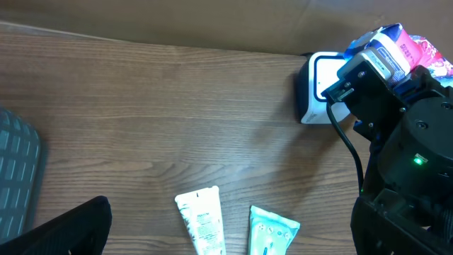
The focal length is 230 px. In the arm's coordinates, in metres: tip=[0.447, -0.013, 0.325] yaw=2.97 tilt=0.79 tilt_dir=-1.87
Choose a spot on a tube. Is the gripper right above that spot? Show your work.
Tube: pixel (199, 202)
Going straight down, the gripper lands at: (202, 206)
Error right in the image ≈ -0.006 m
Error up in the image ≈ 0.006 m
Image right, in the arm's axes = (cos(yaw), sin(yaw)) = (cos(2.97), sin(2.97)) = (-0.985, 0.171)
Image up, in the arm's axes = (-sin(yaw), cos(yaw)) = (-0.171, -0.985)
Move = error right · image right + error up · image up = -0.006 · (-0.985, 0.171) + 0.006 · (-0.171, -0.985) = (0.005, -0.007) m
Goal = tip + move = (0.447, -0.013) + (0.005, -0.007) = (0.452, -0.020) m
Length of the move = √(0.005² + (-0.007)²) = 0.009 m
Lined up (within 0.02 m)? 0.009 < 0.02, so yes
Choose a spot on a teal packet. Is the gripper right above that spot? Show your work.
Teal packet: pixel (274, 229)
Going straight down, the gripper lands at: (202, 206)
Error right in the image ≈ 0.122 m
Error up in the image ≈ -0.037 m
Image right, in the arm's axes = (cos(yaw), sin(yaw)) = (cos(2.97), sin(2.97)) = (-0.985, 0.171)
Image up, in the arm's axes = (-sin(yaw), cos(yaw)) = (-0.171, -0.985)
Move = error right · image right + error up · image up = 0.122 · (-0.985, 0.171) + (-0.037) · (-0.171, -0.985) = (-0.114, 0.057) m
Goal = tip + move = (0.447, -0.013) + (-0.114, 0.057) = (0.333, 0.044) m
Length of the move = √((-0.114)² + 0.057²) = 0.127 m
Lined up (within 0.02 m)? 0.127 ≥ 0.02, so no
